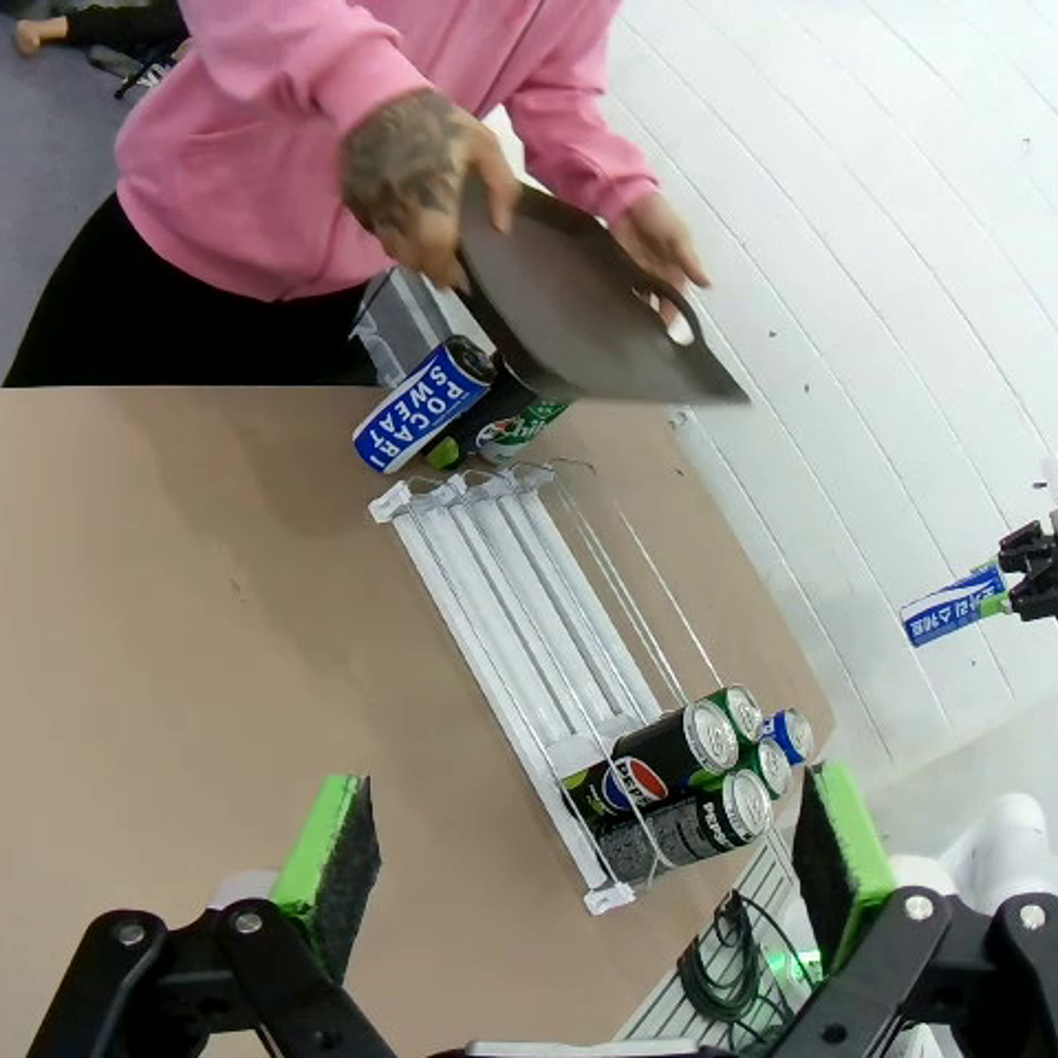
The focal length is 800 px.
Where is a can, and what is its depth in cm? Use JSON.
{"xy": [452, 380], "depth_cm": 61.9}
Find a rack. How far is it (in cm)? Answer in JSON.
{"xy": [554, 600], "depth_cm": 74.4}
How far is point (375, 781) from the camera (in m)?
0.513
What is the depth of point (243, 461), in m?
0.578
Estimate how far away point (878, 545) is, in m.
1.849
